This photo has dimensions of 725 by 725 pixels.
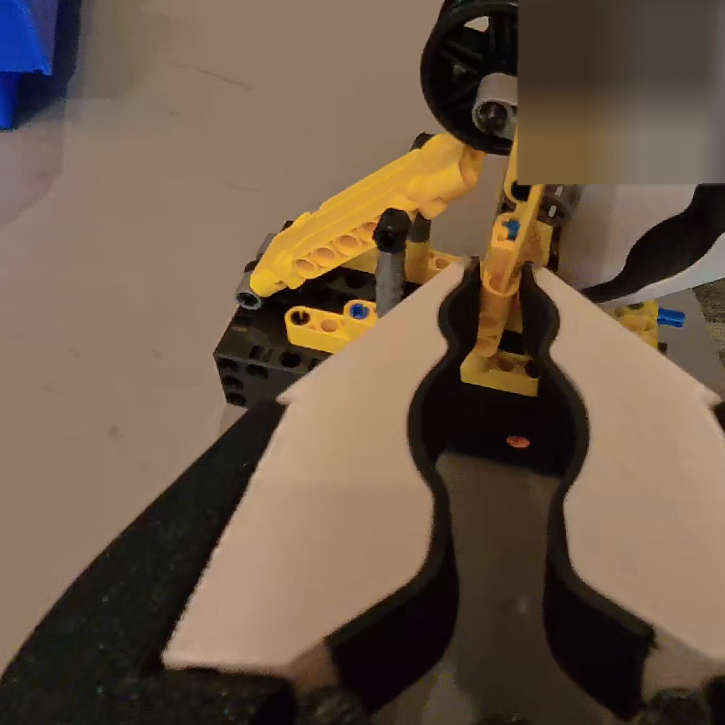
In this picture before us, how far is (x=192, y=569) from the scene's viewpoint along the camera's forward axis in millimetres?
78

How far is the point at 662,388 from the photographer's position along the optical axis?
91mm

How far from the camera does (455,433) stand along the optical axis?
0.19 meters

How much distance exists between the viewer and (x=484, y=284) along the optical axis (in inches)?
5.60

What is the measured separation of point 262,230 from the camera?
25.2cm

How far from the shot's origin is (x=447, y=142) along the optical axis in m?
0.15
